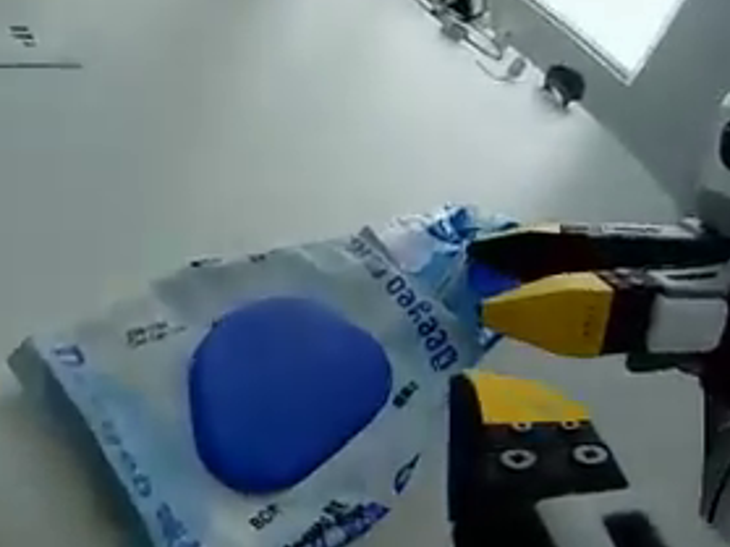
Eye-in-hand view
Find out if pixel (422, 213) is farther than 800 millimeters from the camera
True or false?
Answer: False
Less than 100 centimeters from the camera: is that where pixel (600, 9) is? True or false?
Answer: False
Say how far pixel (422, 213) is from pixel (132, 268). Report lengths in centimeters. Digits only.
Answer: 25.5
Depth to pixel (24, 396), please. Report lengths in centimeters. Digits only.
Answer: 16.1
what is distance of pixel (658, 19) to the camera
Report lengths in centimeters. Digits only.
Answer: 180.7
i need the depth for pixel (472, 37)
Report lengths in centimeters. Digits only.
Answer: 125.0
